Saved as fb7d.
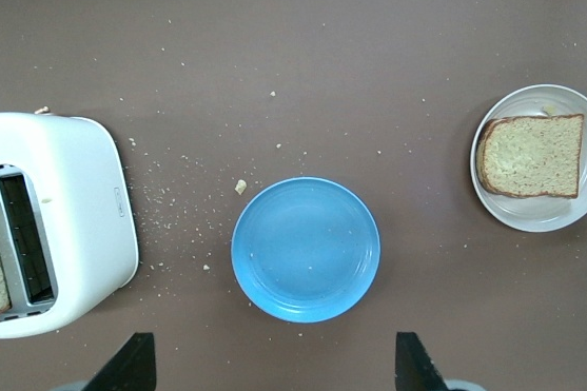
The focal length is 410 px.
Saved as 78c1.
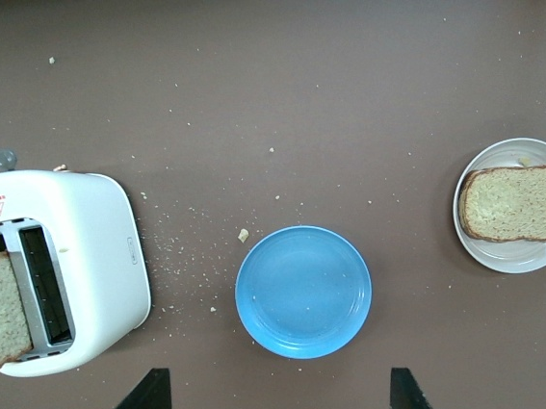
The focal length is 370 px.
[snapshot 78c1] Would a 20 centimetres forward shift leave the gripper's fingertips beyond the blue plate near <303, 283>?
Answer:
No.
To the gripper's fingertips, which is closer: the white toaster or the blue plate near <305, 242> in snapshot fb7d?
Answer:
The white toaster.
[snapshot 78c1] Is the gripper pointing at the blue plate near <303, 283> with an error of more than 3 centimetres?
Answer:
Yes.
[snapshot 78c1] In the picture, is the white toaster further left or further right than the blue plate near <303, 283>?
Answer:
Left.
